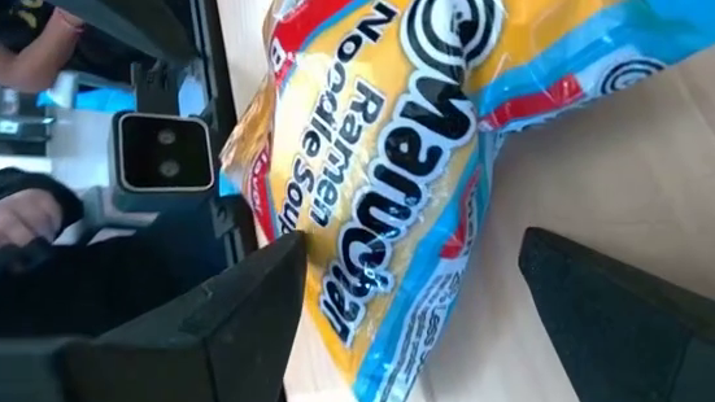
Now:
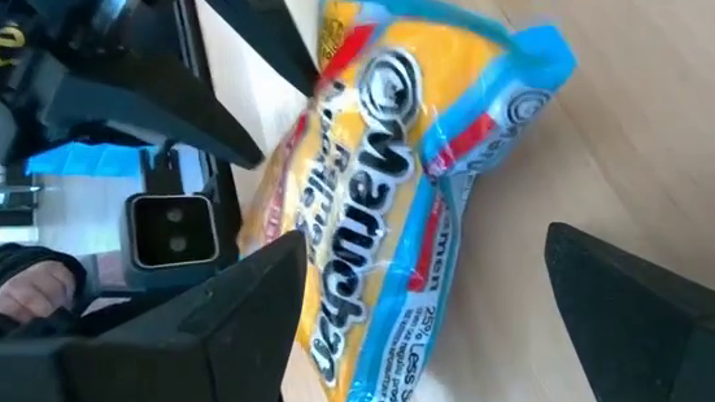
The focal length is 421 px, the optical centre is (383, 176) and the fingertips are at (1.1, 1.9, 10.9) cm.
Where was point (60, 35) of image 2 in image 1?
out of view
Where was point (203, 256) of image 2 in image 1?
[196, 183]
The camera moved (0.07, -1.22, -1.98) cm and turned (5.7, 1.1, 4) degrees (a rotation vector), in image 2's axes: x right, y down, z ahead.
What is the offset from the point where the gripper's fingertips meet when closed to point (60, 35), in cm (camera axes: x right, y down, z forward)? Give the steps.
In image 1: out of view, so can't triangulate
Depth ~ 15.4 cm
Right of the camera ~ -12.0 cm
Down from the camera ~ -5.2 cm
Offset = (right, down, depth) - fingertips = (-12.0, -5.2, 15.4) - (1.1, 1.9, 10.9) = (-13.1, -7.1, 4.5) cm
If I closed now, would that point be between the fingertips? no
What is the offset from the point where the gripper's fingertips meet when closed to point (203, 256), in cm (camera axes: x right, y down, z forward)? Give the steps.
In image 1: (196, 183)
Lens distortion: small
With the camera's turn undone = (196, 183) rotated by (-5.7, -1.1, -4) degrees = (187, 239)
Shift in y = 239 - 256 = -17 px
Pixels from centre = 239 - 176 = 63 px
Depth = (focal length * move down - pixels from centre * move ahead) / shift = (421 * (-1.22) - 63 * (-1.98)) / (-17) = (-513.62 - (-124.74)) / (-17) = -388.88 / (-17) = 22.9 cm
Right of the camera = (x - centre x) * depth / focal length = (203 - 383) * 22.9 / 421 = -9.8 cm
Down from the camera = (y - centre y) * depth / focal length = (256 - 176) * 22.9 / 421 = 4.4 cm
Offset = (right, down, depth) - fingertips = (-9.8, 4.4, 22.9) - (1.1, 1.9, 10.9) = (-10.9, 2.5, 12.0) cm
If I closed now, would that point be between the fingertips? no
